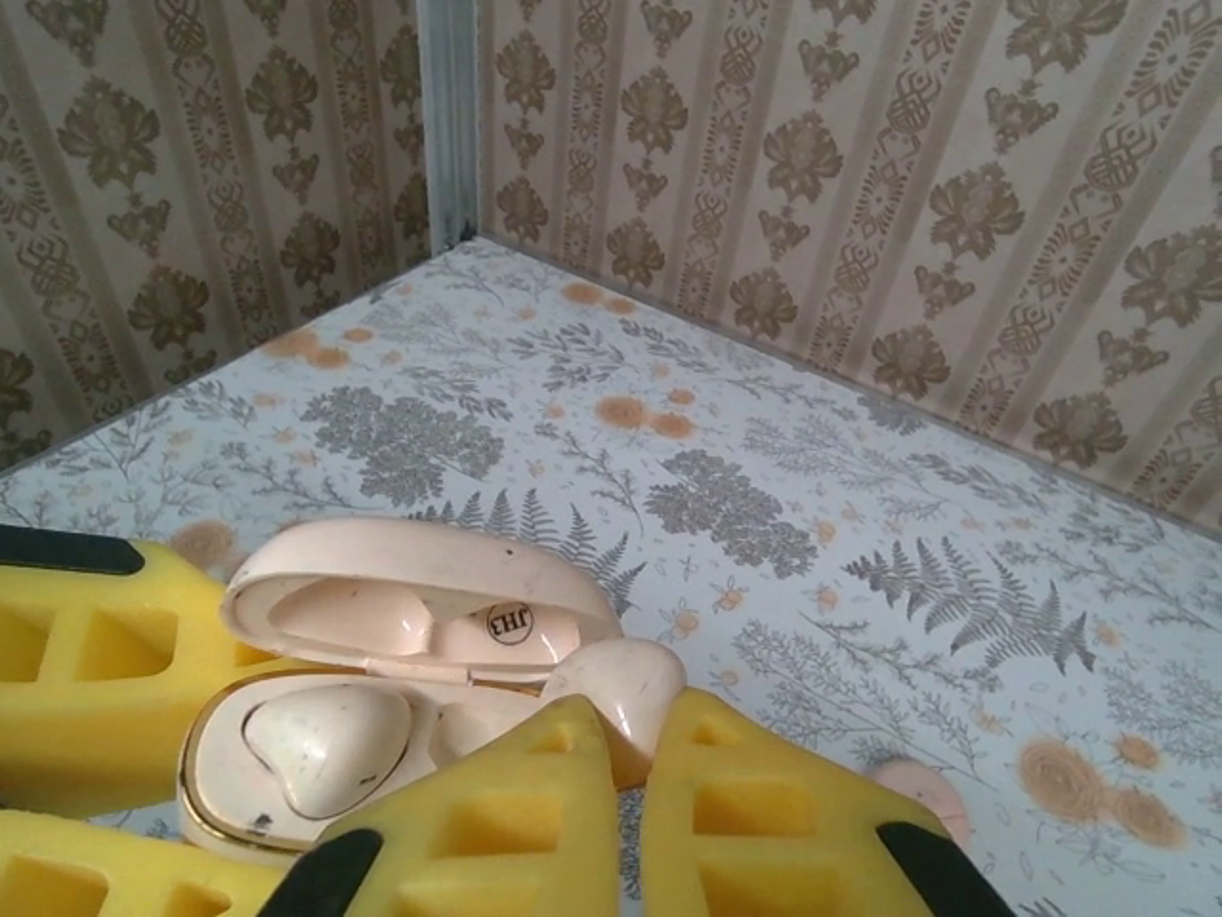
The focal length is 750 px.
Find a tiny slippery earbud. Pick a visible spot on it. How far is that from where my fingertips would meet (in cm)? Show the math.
Where the fingertips would meet: pixel (626, 742), depth ≈ 9.3 cm
Tiny slippery earbud: pixel (333, 740), depth ≈ 8.4 cm
Forward = object depth - fingertip depth = 8.4 - 9.3 = -0.9 cm
Right of the fingertips ≈ -3.3 cm
Down from the fingertips ≈ -0.4 cm
Straight-line distance = sqrt(forward^2 + right^2 + down^2) = sqrt((-0.9)^2 + (-3.3)^2 + (-0.4)^2) = 3.4 cm
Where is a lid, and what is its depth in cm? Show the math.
Pixel: (499, 587)
Opposite edges: (231, 583), (617, 618)
Apparent size = sqrt((617 - 231)^2 + (618 - 583)^2) = 388 px
Actual size ≈ 5.0 cm
Distance from the camera = focal length * actual size / apparent size = 750 * 5.0 / 388 = 9.7 cm
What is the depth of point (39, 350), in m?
0.54
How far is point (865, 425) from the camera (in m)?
0.61
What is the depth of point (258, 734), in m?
0.09
